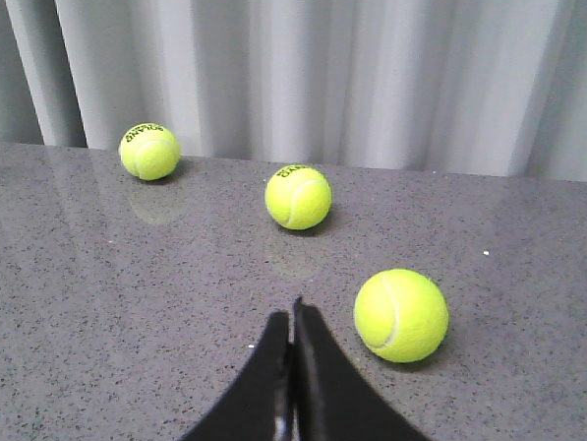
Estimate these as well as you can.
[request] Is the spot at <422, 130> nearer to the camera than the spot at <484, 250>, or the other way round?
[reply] The spot at <484, 250>
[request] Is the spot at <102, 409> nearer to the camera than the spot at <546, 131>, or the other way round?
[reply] The spot at <102, 409>
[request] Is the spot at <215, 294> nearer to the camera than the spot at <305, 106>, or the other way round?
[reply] The spot at <215, 294>
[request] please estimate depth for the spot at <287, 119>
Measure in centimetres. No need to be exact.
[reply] Approximately 62 cm
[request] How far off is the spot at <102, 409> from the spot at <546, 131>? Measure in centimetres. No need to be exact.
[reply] Approximately 60 cm
